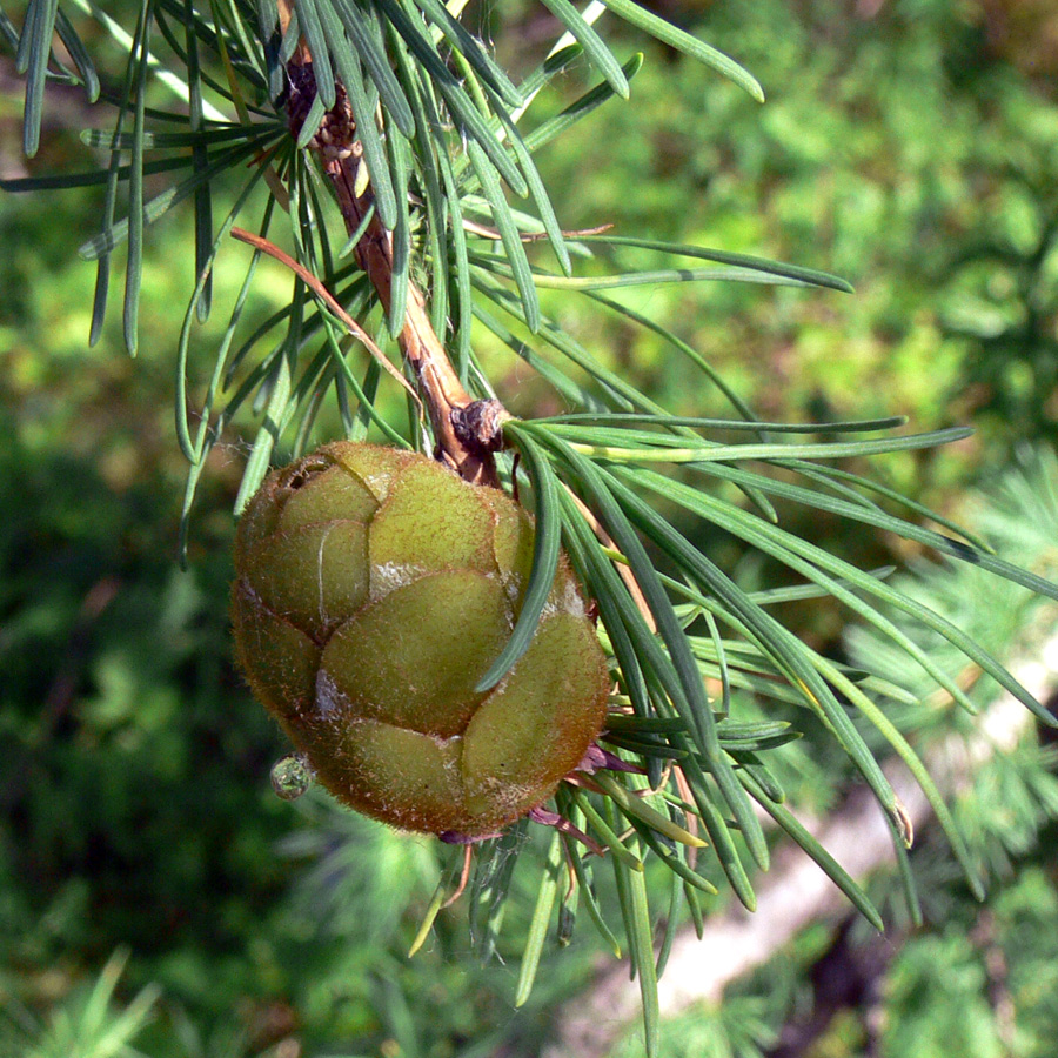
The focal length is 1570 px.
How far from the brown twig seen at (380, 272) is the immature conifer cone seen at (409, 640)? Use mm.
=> about 31 mm
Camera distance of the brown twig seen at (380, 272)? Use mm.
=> about 109 mm
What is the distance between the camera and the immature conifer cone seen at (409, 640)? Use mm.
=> about 90 mm
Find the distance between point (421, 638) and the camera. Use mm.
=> about 90 mm
